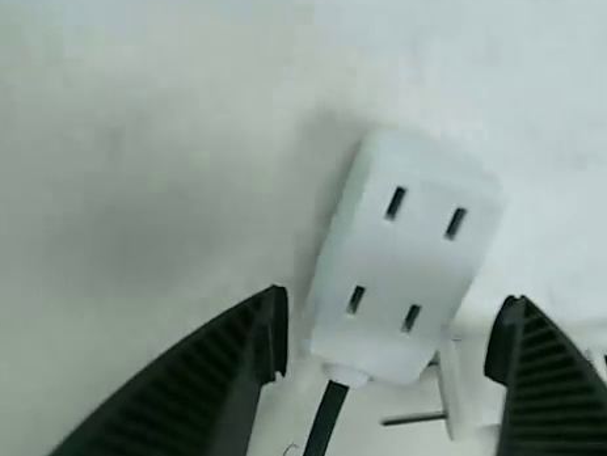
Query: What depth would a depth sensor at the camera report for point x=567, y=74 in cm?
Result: 12.2 centimetres
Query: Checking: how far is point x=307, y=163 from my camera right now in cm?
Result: 13.4 centimetres
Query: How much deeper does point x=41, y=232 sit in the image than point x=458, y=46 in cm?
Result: 2.4 centimetres
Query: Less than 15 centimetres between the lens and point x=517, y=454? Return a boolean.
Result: true
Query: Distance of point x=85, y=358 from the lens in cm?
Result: 16.1 centimetres
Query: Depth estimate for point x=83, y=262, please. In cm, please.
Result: 14.8 centimetres
